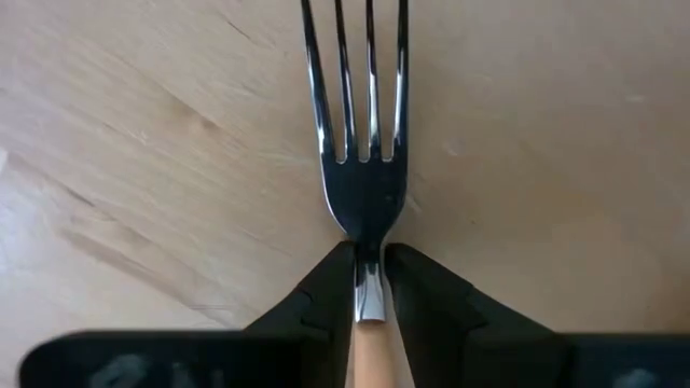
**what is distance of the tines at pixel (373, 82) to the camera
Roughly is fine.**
0.10 meters

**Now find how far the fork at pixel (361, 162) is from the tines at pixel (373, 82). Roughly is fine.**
0.02 meters

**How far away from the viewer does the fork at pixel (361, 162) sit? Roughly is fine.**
0.10 meters

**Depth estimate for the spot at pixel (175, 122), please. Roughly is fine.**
0.10 meters

